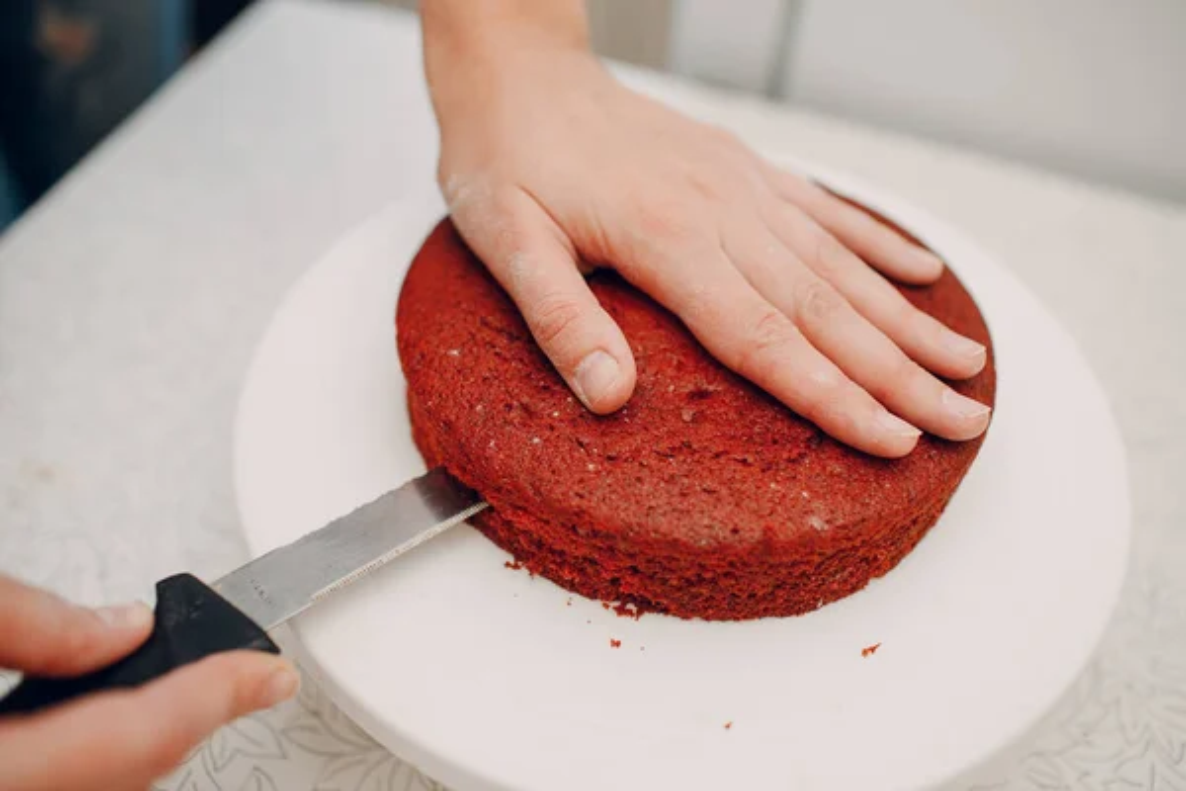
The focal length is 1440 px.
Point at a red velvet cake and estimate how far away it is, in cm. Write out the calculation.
Position in the image: (659, 457)
Opposite edges: (404, 368), (920, 534)
Span in pixels = √((920 - 404)² + (534 - 368)²) = 542 px
Real span ≈ 15.5 cm
Distance from the camera = focal length × real span / span in pixels = 1440 × 15.5 / 542 = 41.2 cm
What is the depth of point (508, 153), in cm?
46.2
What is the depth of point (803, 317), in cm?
44.3
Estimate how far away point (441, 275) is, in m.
0.462
